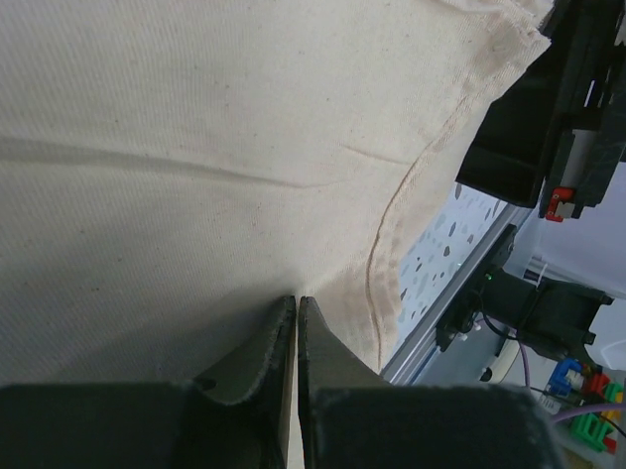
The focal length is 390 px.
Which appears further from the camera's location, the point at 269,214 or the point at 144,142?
the point at 269,214

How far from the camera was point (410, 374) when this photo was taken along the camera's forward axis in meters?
0.454

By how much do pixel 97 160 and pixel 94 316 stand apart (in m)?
0.039

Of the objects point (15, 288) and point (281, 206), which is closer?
point (15, 288)

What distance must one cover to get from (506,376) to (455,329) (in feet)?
2.320

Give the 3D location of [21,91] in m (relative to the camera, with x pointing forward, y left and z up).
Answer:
(0.068, 0.051, 0.025)

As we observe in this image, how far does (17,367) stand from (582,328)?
0.481 meters

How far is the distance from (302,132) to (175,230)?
1.94 inches

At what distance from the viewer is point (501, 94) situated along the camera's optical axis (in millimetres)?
172

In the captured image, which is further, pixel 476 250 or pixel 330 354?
pixel 476 250

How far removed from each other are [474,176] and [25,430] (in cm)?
21.8

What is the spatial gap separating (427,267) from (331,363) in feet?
0.980

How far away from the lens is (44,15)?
0.066m

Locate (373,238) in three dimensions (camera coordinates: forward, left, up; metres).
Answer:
(0.186, -0.029, -0.002)

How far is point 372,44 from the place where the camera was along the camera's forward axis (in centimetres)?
12.8

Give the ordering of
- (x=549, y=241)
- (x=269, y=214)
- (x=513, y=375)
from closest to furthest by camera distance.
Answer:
(x=269, y=214) → (x=549, y=241) → (x=513, y=375)

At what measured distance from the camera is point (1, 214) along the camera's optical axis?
7.3cm

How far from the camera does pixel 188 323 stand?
119 mm

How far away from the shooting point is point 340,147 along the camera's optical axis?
0.450 feet

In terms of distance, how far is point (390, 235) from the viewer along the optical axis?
0.193 m

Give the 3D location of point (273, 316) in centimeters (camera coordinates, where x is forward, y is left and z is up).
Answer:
(11.8, 1.2, -2.5)

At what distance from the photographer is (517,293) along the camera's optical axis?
1.546 ft

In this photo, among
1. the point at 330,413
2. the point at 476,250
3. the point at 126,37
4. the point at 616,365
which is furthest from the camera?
the point at 476,250
